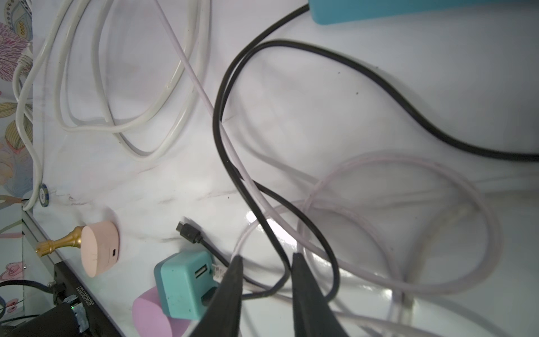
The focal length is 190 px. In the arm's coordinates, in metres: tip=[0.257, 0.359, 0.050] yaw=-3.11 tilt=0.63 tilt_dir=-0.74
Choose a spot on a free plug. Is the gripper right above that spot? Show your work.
Free plug: at (188, 233)
Going straight down, the gripper lands at: (279, 252)
Offset right in the picture ≈ -0.090 m
Offset up in the picture ≈ -0.011 m, after correcting for the viewing angle (in raw pixels, the point is above the landing spot)
Picture right, in the arm's axes = (cos(yaw), sin(yaw)) = (cos(-3.11), sin(-3.11)) = (-1.000, -0.032)
Picture up, in the arm's axes = (-sin(yaw), cos(yaw)) = (0.032, -1.000)
Move = offset right × picture right + offset up × picture up = -0.090 × (-1.000, -0.032) + (-0.011) × (0.032, -1.000) = (0.090, 0.014) m
Target = tip + move = (0.257, 0.359) + (0.090, 0.014) = (0.347, 0.373) m
Length of the move = √(0.090² + 0.014²) = 0.091 m
Lined up (within 0.02 m)? 0.091 ≥ 0.02, so no
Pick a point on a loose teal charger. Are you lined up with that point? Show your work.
Loose teal charger: at (182, 281)
Going straight down, the gripper lands at: (279, 252)
Offset right in the picture ≈ -0.075 m
Offset up in the picture ≈ -0.036 m
Picture right, in the arm's axes = (cos(yaw), sin(yaw)) = (cos(-3.11), sin(-3.11)) = (-1.000, -0.032)
Picture up, in the arm's axes = (-sin(yaw), cos(yaw)) = (0.032, -1.000)
Move = offset right × picture right + offset up × picture up = -0.075 × (-1.000, -0.032) + (-0.036) × (0.032, -1.000) = (0.074, 0.038) m
Target = tip + move = (0.257, 0.359) + (0.074, 0.038) = (0.331, 0.397) m
Length of the move = √(0.074² + 0.038²) = 0.083 m
Lined up (within 0.02 m)? 0.083 ≥ 0.02, so no
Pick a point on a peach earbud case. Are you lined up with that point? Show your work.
Peach earbud case: at (100, 248)
Going straight down, the gripper lands at: (279, 252)
Offset right in the picture ≈ -0.218 m
Offset up in the picture ≈ -0.046 m, after correcting for the viewing angle (in raw pixels, the point is above the landing spot)
Picture right, in the arm's axes = (cos(yaw), sin(yaw)) = (cos(-3.11), sin(-3.11)) = (-1.000, -0.032)
Picture up, in the arm's axes = (-sin(yaw), cos(yaw)) = (0.032, -1.000)
Move = offset right × picture right + offset up × picture up = -0.218 × (-1.000, -0.032) + (-0.046) × (0.032, -1.000) = (0.217, 0.053) m
Target = tip + move = (0.257, 0.359) + (0.217, 0.053) = (0.474, 0.412) m
Length of the move = √(0.217² + 0.053²) = 0.223 m
Lined up (within 0.02 m)? 0.223 ≥ 0.02, so no
